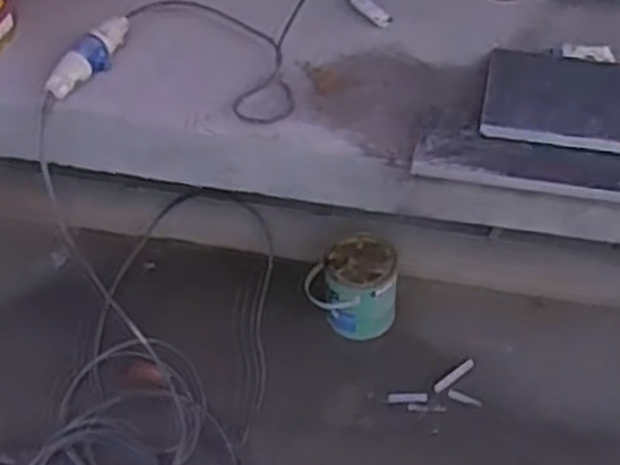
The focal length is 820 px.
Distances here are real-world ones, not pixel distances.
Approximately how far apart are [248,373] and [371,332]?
306 mm

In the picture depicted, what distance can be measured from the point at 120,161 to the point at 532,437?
100.9 cm

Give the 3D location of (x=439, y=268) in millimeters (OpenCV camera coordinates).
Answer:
(309, 90, 1949)

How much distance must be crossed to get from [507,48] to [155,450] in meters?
1.074

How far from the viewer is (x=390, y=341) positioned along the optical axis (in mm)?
1908

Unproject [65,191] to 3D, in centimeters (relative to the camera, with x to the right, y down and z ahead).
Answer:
(-57.3, -9.0, 196.7)

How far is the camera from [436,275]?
77.13 inches

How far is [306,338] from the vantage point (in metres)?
1.953

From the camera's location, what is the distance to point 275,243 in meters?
2.001

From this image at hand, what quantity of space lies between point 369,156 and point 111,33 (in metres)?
0.486

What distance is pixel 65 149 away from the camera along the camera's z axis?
4.499 feet

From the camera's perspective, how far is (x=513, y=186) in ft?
4.002

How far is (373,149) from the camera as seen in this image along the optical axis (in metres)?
1.290

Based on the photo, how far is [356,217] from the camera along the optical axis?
1.930 m

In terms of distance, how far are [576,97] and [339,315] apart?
2.597 feet

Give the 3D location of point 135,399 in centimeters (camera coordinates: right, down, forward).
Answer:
(-39.2, 37.9, 183.0)

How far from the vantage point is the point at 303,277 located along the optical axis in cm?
199.4
